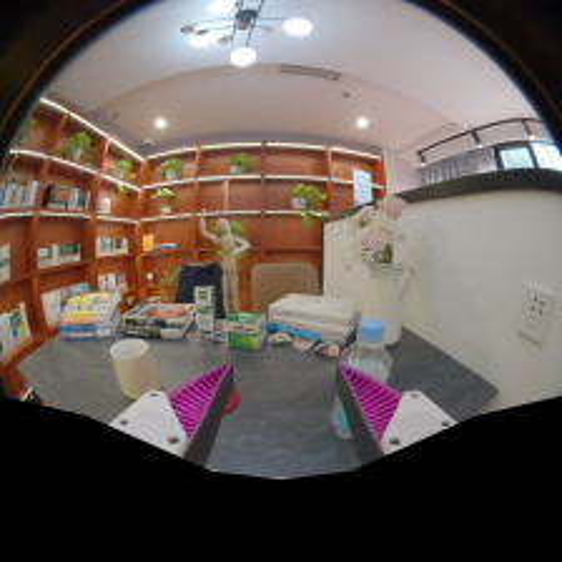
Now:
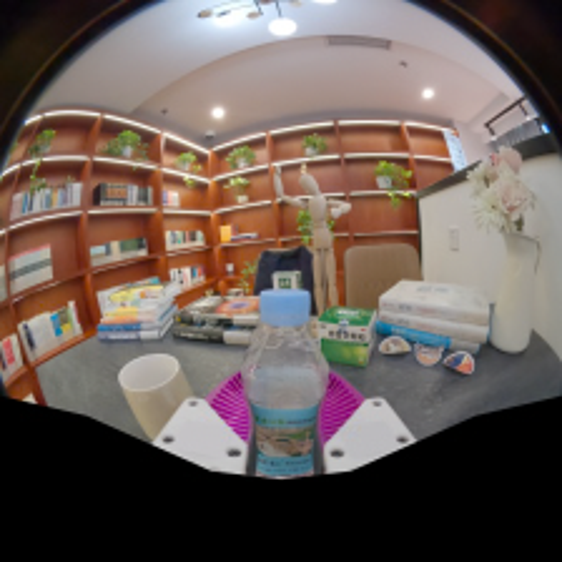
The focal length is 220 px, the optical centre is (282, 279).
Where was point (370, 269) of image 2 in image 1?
[273, 283]
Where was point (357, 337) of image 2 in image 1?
[250, 330]
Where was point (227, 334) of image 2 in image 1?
[163, 332]
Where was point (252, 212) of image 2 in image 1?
[173, 223]
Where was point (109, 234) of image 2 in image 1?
[51, 237]
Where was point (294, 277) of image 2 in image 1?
[209, 290]
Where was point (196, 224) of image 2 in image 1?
[123, 232]
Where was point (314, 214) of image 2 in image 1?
[224, 247]
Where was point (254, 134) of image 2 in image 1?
[187, 147]
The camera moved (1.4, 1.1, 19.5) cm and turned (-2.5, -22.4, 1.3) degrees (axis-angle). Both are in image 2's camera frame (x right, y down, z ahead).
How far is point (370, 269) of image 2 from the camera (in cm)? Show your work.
Match in image 1: (273, 283)
Lens distortion: small
Corrected for the turn = (273, 283) rotated by (2.5, 22.4, -1.3) degrees = (362, 272)
Parallax in x = 362 − 370 = -8 px, too small to triangulate
Depth by eye ≈ 94.2 cm
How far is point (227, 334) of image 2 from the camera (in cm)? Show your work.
Match in image 1: (163, 332)
Lens distortion: too large to triangulate
Depth by eye ≈ 43.8 cm
